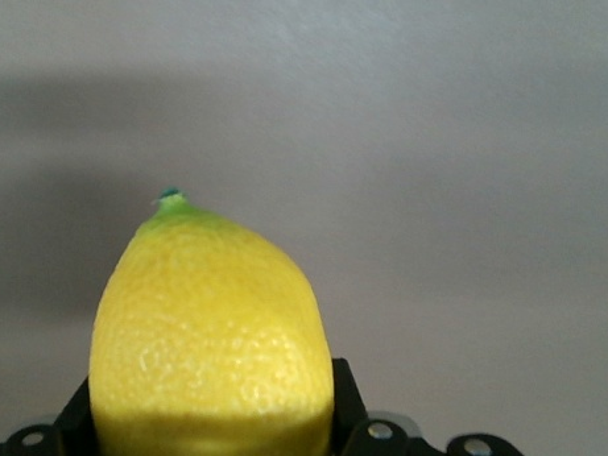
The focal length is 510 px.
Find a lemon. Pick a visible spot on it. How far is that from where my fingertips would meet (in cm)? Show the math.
Where the fingertips would meet: at (222, 377), depth ~ 16.4 cm
Lemon: at (210, 367), depth ~ 11.1 cm
Forward = object depth - fingertip depth = 11.1 - 16.4 = -5.3 cm
Right of the fingertips ~ 0.1 cm
Down from the fingertips ~ -2.2 cm
Straight-line distance = sqrt(forward**2 + right**2 + down**2) = sqrt((-5.3)**2 + 0.1**2 + (-2.2)**2) = 5.7 cm
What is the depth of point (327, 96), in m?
0.275
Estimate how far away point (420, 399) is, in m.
0.333
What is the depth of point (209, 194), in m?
0.283
